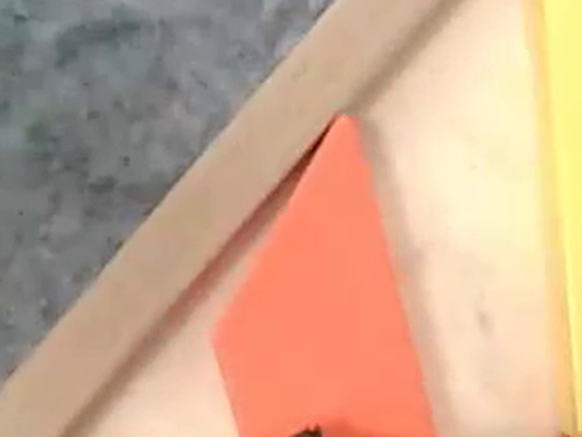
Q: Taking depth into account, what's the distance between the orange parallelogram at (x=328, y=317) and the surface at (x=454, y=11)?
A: About 4.8 cm apart.
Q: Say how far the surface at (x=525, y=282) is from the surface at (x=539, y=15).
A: roughly 3.8 cm
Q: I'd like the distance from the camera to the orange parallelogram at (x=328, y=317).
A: I'd estimate 13.4 cm.
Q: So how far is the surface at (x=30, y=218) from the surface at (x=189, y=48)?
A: Straight line: 3.2 cm.
